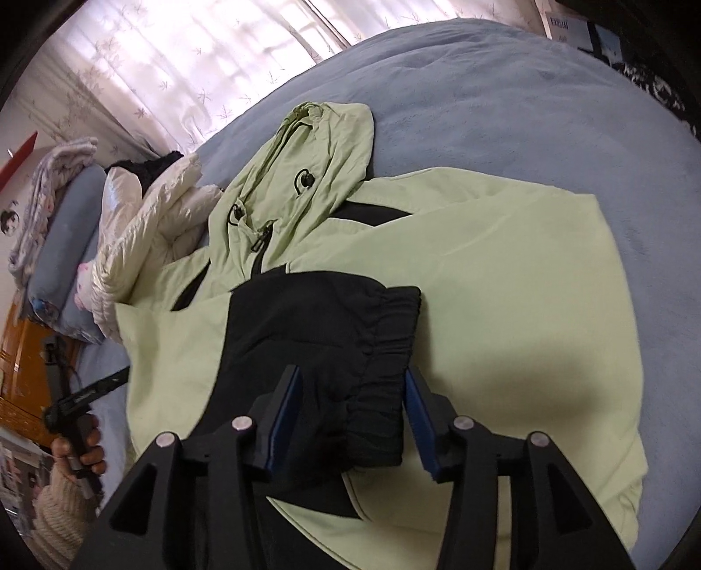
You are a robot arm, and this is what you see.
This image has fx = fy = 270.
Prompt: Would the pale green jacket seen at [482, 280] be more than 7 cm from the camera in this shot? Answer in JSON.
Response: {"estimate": true}

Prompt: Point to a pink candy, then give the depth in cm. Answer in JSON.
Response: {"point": null, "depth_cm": null}

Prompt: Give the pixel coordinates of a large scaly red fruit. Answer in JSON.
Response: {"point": null}

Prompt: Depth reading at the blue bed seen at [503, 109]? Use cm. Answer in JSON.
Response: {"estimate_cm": 20.3}

